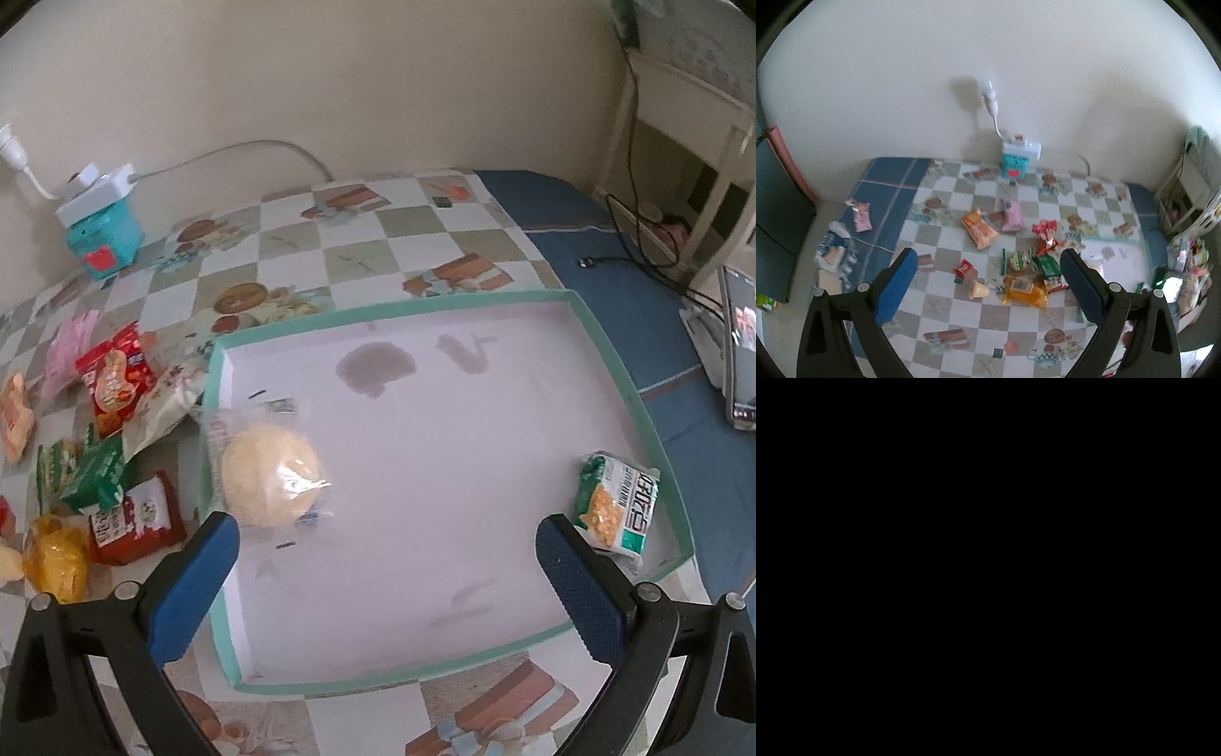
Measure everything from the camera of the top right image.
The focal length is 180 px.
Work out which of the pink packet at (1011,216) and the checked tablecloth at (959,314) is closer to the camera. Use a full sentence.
Of the pink packet at (1011,216) and the checked tablecloth at (959,314), the shallower in depth is the checked tablecloth.
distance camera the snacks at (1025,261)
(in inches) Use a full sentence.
The estimated depth of the snacks at (1025,261) from the camera is 15.6 in.
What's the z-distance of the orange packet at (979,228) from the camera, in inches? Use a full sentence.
Seen from the camera, the orange packet at (979,228) lies at a depth of 17.0 in.
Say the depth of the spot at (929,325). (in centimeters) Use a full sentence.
Relative to the camera, the spot at (929,325) sits at a depth of 31.0 cm.
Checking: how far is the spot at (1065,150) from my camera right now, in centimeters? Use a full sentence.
The z-distance from the camera to the spot at (1065,150) is 54.2 cm.
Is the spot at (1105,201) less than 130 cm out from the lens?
Yes.
